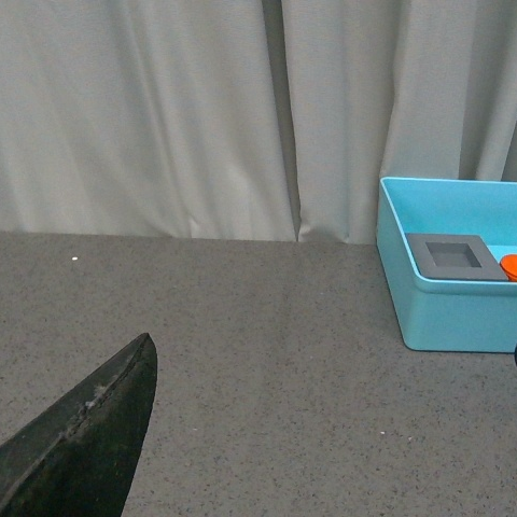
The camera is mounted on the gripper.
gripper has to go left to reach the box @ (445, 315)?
no
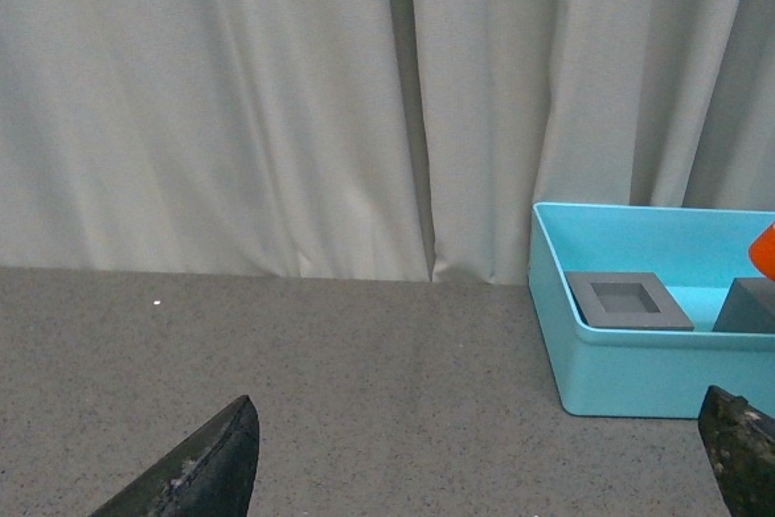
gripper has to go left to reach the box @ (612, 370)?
no
